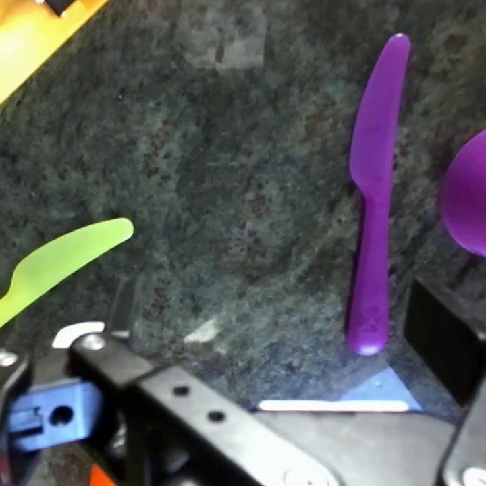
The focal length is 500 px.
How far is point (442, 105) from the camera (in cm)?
25.5
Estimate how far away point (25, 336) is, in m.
0.298
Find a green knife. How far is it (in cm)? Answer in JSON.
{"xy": [77, 247], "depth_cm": 27.9}
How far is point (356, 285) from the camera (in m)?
0.282
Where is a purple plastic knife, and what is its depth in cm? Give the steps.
Pixel: (372, 150)
Endpoints: (361, 353), (384, 47)
Size in the image = √((384 - 361)² + (353 - 47)²) = 307 px
True size ≈ 16.7 cm
Depth = focal length × true size / size in the image = 500 × 16.7 / 307 = 27.2 cm
